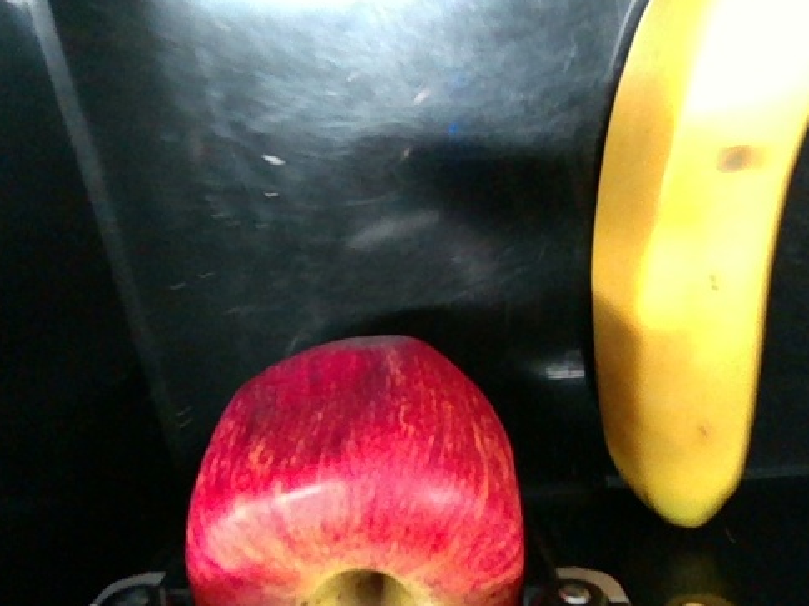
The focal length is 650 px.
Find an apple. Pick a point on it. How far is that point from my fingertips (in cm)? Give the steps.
Where the fingertips would meet: pixel (372, 532), depth ≈ 16.4 cm
Apple: pixel (353, 523), depth ≈ 10.5 cm
Forward = object depth - fingertip depth = 10.5 - 16.4 = -5.9 cm
Right of the fingertips ≈ 0.1 cm
Down from the fingertips ≈ -2.4 cm
Distance = √(forward² + right² + down²) = √((-5.9)² + 0.1² + (-2.4)²) = 6.4 cm
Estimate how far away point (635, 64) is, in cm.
15.2
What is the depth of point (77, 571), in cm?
16.1
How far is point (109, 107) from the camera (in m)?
0.18
